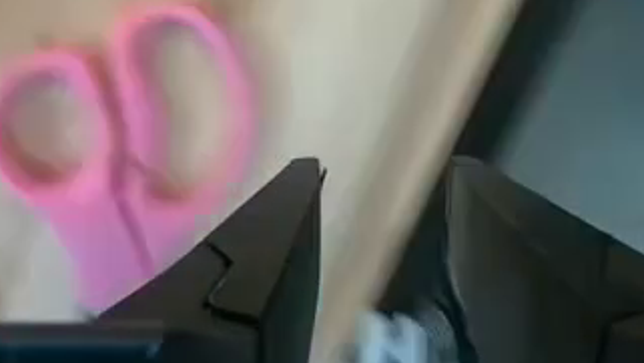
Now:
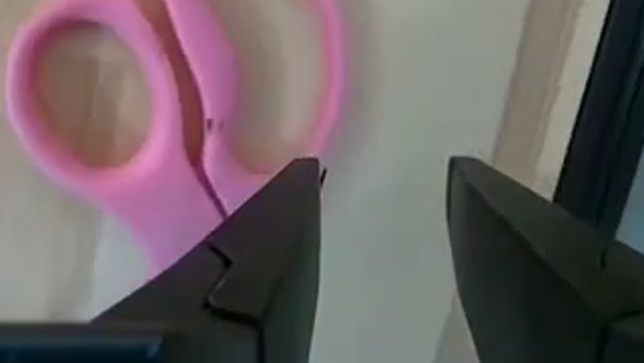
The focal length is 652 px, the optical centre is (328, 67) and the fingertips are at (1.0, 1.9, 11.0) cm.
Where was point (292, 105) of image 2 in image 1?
[201, 154]
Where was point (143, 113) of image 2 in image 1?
[84, 150]
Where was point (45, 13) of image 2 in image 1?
[19, 66]
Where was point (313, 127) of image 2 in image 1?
[217, 173]
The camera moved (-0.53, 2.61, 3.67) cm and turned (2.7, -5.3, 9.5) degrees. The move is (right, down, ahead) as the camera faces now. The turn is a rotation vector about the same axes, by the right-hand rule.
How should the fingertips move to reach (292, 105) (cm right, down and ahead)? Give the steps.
In image 1: (201, 154)
Lens distortion: small
Corrected for the turn = (201, 154) rotated by (-2.7, 5.3, -9.5) degrees = (280, 199)
Parallax in y = 199 - 105 = 94 px
Pixels from centre = 199 - 67 = 132 px
Depth = (focal length · move down - pixels from centre · move ahead) / parallax = (652 · 2.61 - 132 · 3.67) / 94 = (1701.72 - 484.44) / 94 = 1217.28 / 94 = 12.9 cm
Right of the camera = (x - centre x) · depth / focal length = (292 - 328) · 12.9 / 652 = -0.7 cm
Down from the camera = (y - centre y) · depth / focal length = (105 - 67) · 12.9 / 652 = 0.8 cm
Offset = (right, down, depth) - fingertips = (-0.7, 0.8, 12.9) - (1.0, 1.9, 11.0) = (-1.7, -1.1, 1.9) cm
Would closing now pinch that exact spot? no
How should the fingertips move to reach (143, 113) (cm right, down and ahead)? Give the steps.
In image 1: (84, 150)
Lens distortion: small
Corrected for the turn = (84, 150) rotated by (-2.7, 5.3, -9.5) degrees = (168, 212)
Parallax in y = 212 - 113 = 99 px
Pixels from centre = 212 - 67 = 145 px
Depth = (focal length · move down - pixels from centre · move ahead) / parallax = (652 · 2.61 - 145 · 3.67) / 99 = (1701.72 - 532.15) / 99 = 1169.57 / 99 = 11.8 cm
Right of the camera = (x - centre x) · depth / focal length = (143 - 328) · 11.8 / 652 = -3.3 cm
Down from the camera = (y - centre y) · depth / focal length = (113 - 67) · 11.8 / 652 = 0.8 cm
Offset = (right, down, depth) - fingertips = (-3.3, 0.8, 11.8) - (1.0, 1.9, 11.0) = (-4.3, -1.1, 0.8) cm
Would closing now pinch that exact spot? maybe
